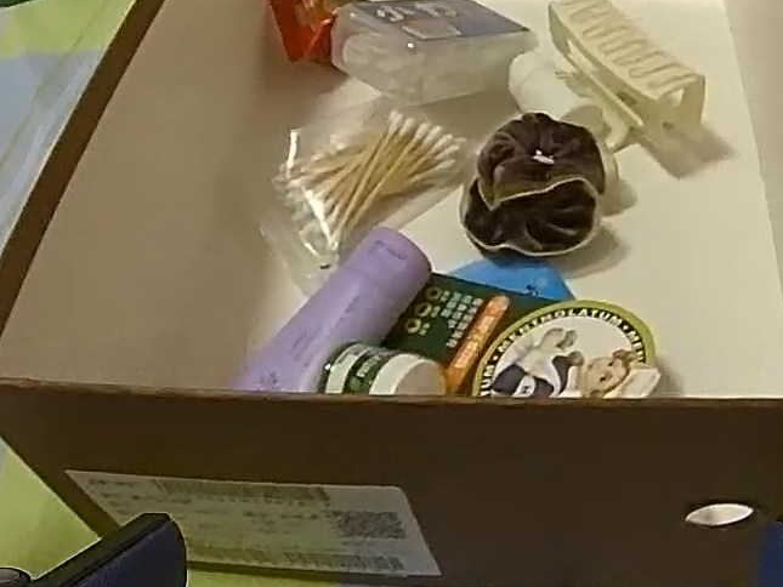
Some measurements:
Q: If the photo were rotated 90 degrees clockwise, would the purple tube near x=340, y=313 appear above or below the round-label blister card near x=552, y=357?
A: Above.
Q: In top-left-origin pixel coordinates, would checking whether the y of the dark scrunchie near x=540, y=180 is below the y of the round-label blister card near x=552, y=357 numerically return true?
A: Yes.
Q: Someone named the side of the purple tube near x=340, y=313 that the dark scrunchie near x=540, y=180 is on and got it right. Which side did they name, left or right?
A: Right.
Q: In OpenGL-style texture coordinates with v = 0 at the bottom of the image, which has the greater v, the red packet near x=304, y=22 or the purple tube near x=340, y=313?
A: The red packet.
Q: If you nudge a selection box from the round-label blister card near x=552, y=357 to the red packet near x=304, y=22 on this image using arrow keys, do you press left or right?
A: Left.
